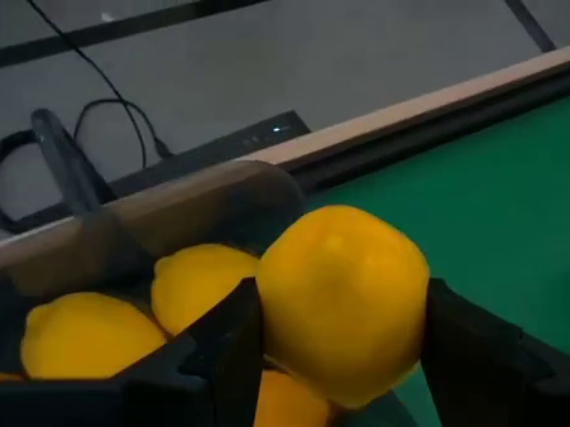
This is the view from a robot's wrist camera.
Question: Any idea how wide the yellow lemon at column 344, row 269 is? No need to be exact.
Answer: 4 centimetres

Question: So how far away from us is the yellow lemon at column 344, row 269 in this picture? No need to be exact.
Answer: 9 centimetres

